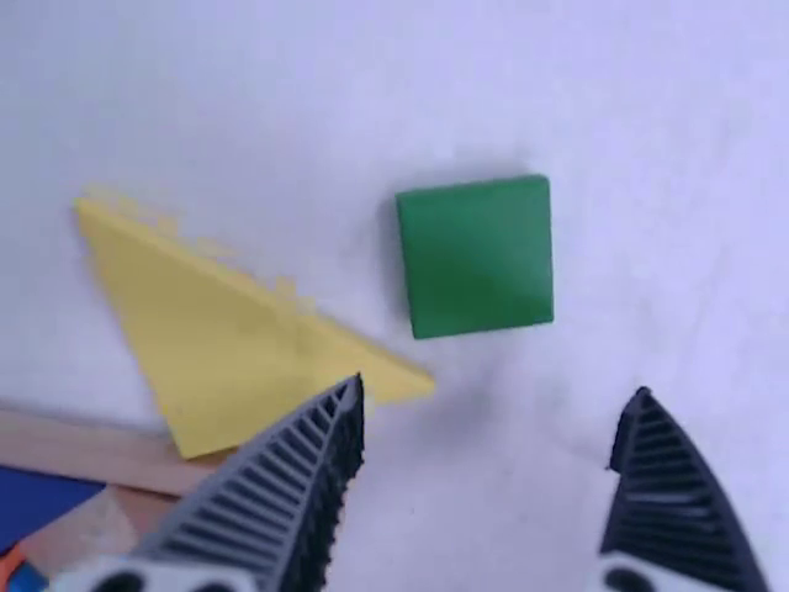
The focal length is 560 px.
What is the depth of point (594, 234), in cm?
14.3
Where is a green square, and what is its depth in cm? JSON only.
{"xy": [475, 255], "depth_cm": 13.1}
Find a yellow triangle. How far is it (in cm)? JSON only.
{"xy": [236, 339], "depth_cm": 13.9}
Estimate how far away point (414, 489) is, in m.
0.15
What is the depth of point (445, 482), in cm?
15.3
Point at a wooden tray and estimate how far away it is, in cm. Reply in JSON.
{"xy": [74, 450], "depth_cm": 14.0}
